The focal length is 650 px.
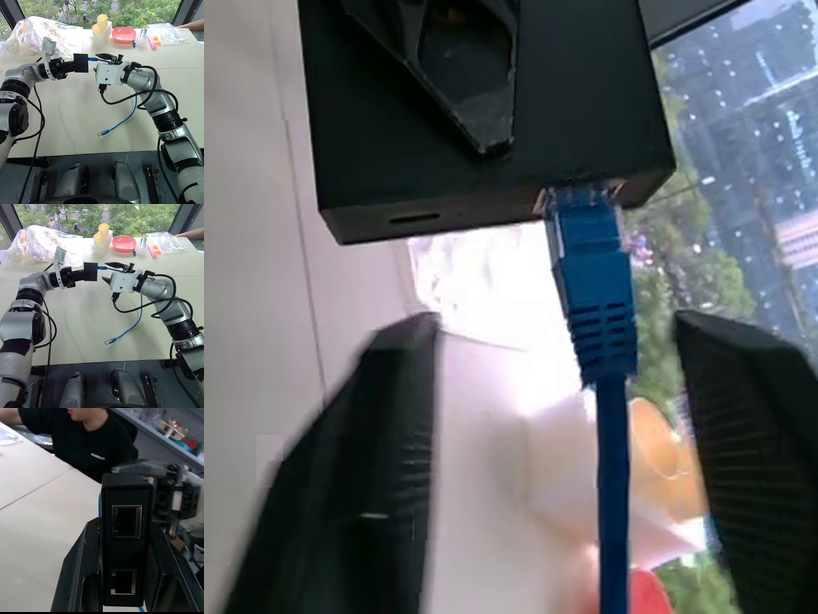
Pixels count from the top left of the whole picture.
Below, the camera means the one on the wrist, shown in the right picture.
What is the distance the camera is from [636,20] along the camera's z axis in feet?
0.416

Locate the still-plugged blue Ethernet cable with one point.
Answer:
(600, 320)

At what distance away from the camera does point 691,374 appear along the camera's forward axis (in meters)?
0.095

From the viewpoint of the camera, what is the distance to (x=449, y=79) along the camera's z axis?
10.4 centimetres

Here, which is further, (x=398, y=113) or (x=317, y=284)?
(x=317, y=284)

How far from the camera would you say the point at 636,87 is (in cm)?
11.9

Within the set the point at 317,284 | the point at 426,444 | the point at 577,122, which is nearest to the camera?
the point at 426,444

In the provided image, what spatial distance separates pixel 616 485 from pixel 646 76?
0.239ft

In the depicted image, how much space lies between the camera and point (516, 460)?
481 millimetres

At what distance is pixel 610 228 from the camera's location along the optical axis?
0.110m

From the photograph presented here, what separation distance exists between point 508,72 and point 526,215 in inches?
1.03

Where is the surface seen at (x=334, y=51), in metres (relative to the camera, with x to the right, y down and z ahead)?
(-0.031, -0.044, 0.109)

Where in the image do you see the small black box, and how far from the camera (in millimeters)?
(587,83), 115 millimeters

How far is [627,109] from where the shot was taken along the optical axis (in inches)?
4.63

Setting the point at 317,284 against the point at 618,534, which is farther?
the point at 317,284

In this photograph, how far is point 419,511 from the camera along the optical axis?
7.6 centimetres

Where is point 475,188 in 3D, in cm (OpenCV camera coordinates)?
(-0.6, -2.0, 10.7)

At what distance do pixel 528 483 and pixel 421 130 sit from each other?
16.20 inches

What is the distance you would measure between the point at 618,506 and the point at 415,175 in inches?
2.50
